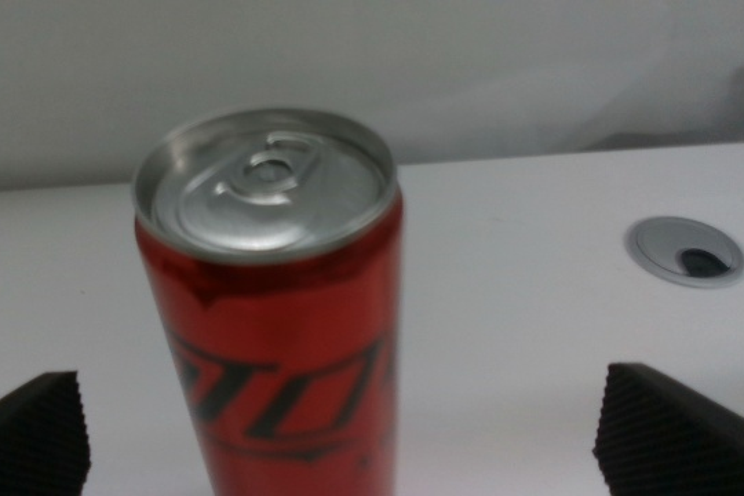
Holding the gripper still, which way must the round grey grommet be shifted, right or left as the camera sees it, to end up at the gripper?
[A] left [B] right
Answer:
A
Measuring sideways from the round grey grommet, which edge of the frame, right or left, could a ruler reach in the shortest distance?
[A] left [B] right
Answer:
B
